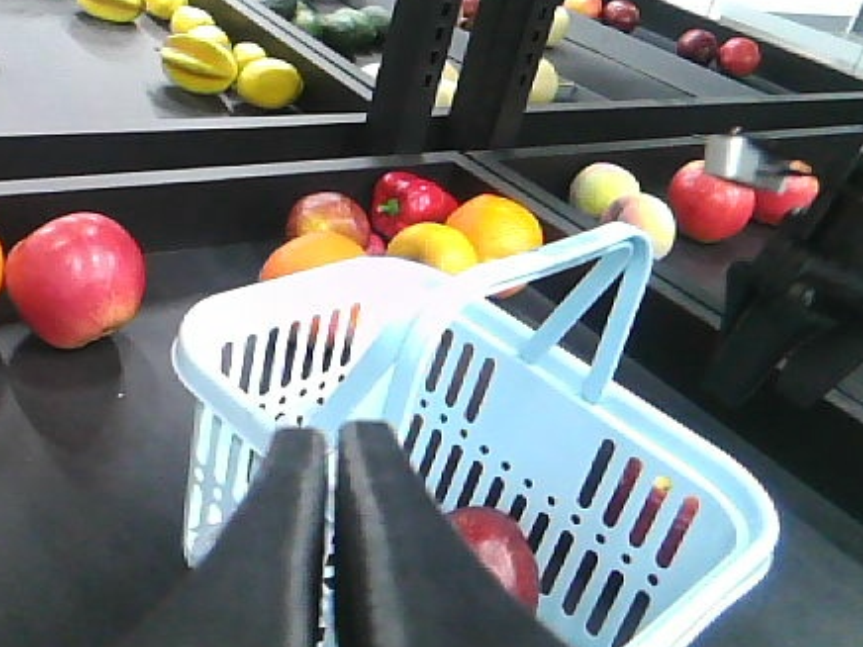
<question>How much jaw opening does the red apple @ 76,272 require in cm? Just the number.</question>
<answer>9</answer>
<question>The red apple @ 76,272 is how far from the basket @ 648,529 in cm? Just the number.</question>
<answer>40</answer>
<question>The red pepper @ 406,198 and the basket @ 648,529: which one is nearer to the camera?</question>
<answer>basket</answer>
